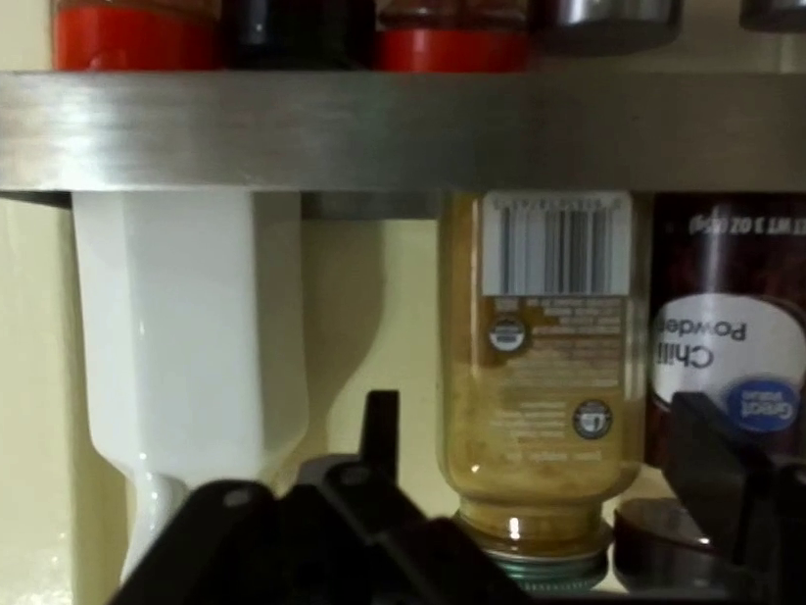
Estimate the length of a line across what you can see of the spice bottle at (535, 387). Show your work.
Real span ≈ 4.6 cm
Opposite edges: (443, 390), (632, 385)
Span in the image = √((632 - 443)² + (390 - 385)²) = 189 px
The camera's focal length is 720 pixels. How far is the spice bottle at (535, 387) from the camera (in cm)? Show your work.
Distance = focal length × real span / span in the image = 720 × 4.6 / 189 = 17.5 cm
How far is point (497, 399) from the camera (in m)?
0.172
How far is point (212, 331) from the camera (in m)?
0.182
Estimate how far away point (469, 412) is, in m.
0.176
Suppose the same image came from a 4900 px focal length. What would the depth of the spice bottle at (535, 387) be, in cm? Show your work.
Distance = focal length × real span / span in the image = 4900 × 4.6 / 189 = 119.3 cm
